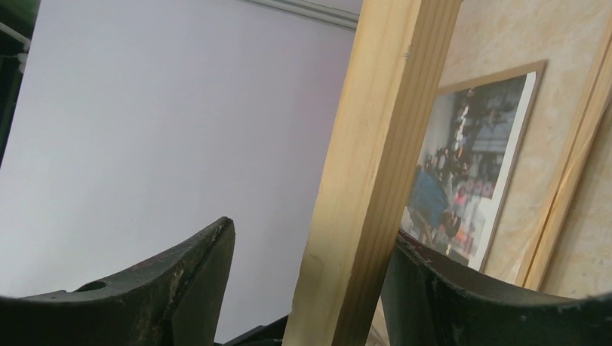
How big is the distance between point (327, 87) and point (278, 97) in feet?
0.426

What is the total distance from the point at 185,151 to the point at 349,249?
0.793 meters

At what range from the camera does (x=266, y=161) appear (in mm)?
840

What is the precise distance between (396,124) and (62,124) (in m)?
0.940

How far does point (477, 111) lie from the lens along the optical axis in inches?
19.78

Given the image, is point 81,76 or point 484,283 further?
point 81,76

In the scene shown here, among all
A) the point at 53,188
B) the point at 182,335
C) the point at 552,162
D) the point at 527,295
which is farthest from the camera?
the point at 53,188

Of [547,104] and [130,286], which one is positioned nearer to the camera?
[130,286]

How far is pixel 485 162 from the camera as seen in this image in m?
0.455

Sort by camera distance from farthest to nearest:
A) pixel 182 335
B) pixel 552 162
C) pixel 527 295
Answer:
pixel 552 162
pixel 182 335
pixel 527 295

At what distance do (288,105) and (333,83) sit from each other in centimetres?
13.4

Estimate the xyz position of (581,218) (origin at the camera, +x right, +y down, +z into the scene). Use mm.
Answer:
(262, 43, 301)

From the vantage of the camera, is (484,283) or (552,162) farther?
(552,162)

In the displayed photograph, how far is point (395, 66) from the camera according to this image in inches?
3.28

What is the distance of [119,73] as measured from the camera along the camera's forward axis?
0.806 metres

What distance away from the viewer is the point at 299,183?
847 millimetres

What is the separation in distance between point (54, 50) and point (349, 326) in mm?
992

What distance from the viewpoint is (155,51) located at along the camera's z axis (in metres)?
0.816

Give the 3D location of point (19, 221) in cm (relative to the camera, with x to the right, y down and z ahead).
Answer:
(-68.0, 11.7, 77.7)

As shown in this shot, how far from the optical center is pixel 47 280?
780 millimetres

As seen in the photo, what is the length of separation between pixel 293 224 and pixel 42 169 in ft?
2.028

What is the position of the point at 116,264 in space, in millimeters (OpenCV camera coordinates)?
(-464, 224, 798)

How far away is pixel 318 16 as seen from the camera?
0.847 m
